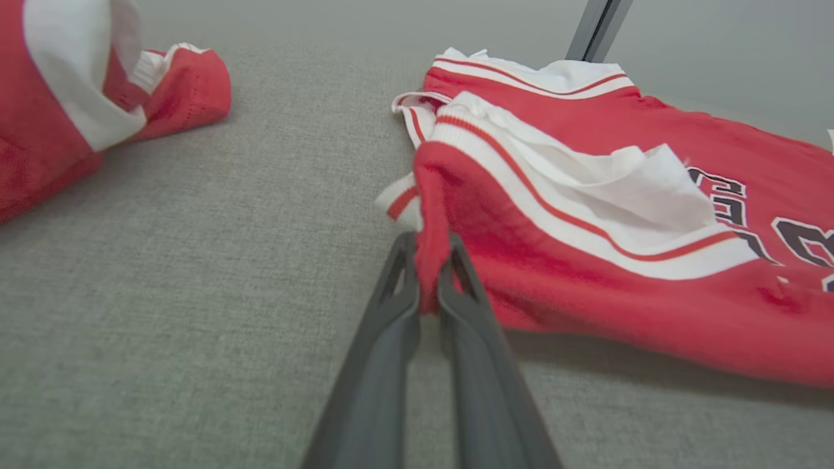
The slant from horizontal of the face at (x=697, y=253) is 7 degrees.
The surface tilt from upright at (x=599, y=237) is 73 degrees.
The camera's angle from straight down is 41 degrees.
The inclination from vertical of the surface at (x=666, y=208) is 31 degrees.
